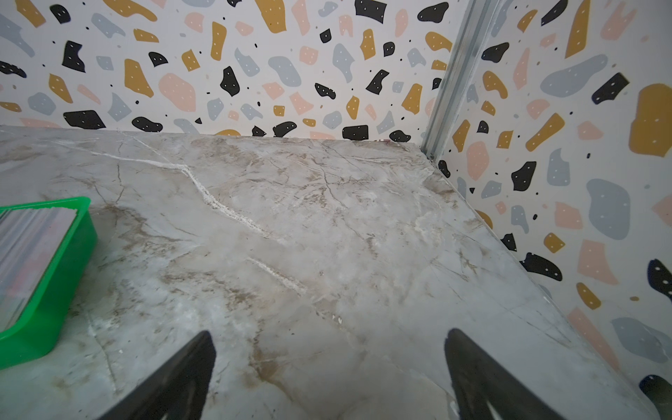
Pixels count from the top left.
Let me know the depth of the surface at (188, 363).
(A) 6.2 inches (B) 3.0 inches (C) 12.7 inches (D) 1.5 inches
B
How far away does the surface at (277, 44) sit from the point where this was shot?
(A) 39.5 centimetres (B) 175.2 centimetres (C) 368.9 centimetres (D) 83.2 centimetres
A
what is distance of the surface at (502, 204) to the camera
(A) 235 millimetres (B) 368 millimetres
B
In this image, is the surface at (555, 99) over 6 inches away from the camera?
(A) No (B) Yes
B
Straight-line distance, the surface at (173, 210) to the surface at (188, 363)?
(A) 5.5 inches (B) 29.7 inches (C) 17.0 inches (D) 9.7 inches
D
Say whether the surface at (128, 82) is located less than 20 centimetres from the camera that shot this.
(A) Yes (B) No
B
